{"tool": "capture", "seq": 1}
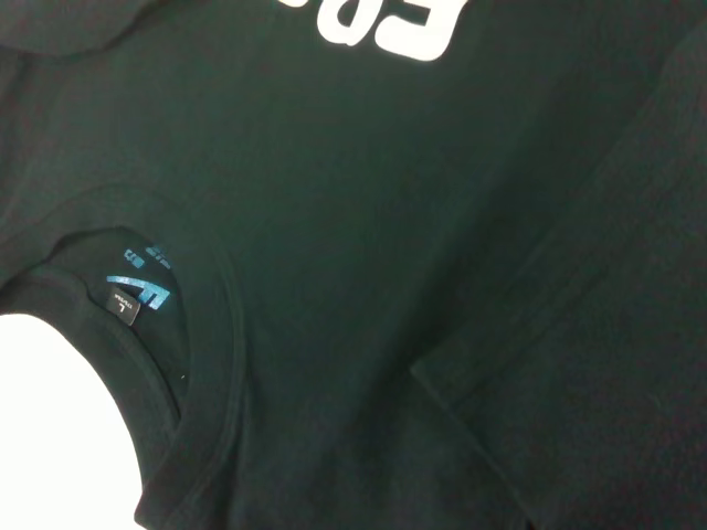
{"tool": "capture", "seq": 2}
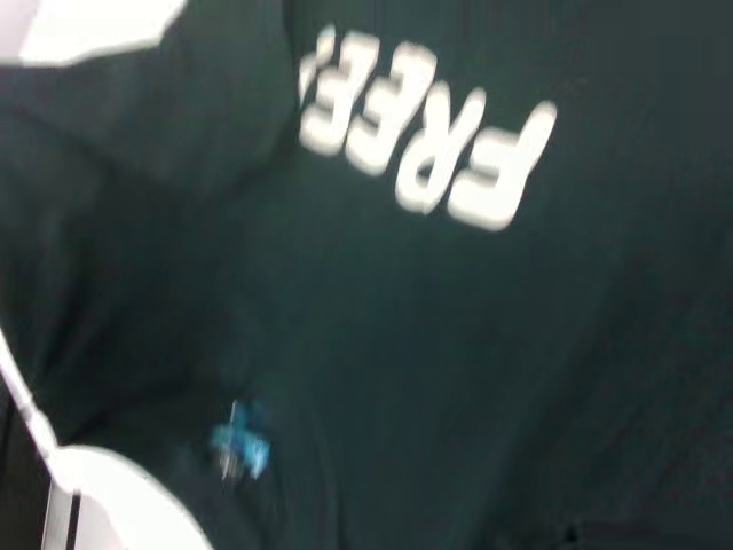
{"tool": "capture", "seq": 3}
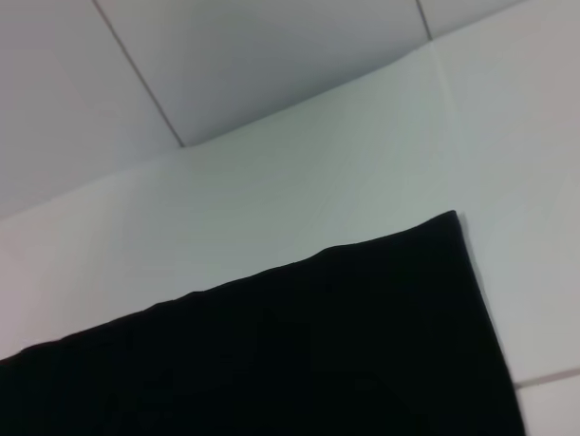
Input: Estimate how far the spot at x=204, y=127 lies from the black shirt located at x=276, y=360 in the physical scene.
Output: ~543 mm
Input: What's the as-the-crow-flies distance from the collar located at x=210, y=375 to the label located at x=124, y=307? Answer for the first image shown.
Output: ~63 mm
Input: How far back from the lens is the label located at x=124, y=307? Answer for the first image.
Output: ~311 mm
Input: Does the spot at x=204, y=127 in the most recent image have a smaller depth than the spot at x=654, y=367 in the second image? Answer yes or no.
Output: no
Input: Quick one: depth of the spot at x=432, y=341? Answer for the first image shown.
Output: ~237 mm
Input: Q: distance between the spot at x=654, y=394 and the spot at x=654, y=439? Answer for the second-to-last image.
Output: ~15 mm
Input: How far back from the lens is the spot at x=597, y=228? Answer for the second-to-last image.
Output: ~261 mm
